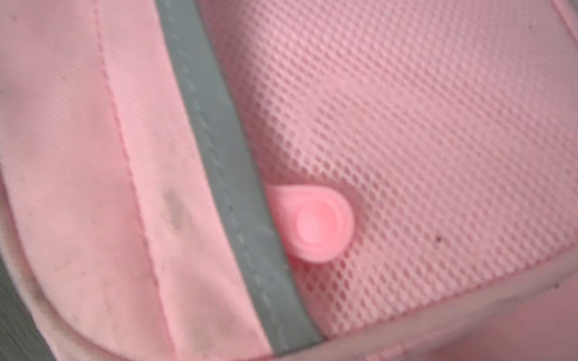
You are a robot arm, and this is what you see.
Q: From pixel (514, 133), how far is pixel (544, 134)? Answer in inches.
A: 0.3 inches.
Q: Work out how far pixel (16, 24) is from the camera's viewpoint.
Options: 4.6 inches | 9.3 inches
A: 4.6 inches
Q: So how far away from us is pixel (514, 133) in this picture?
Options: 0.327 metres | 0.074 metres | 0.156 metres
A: 0.074 metres
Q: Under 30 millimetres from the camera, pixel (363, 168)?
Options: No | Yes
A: No
